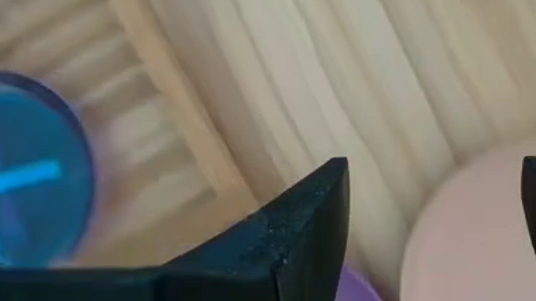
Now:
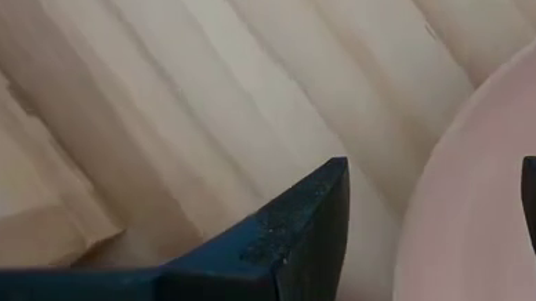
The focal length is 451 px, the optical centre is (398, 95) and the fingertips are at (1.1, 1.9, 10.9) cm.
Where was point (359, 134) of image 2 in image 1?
[388, 164]
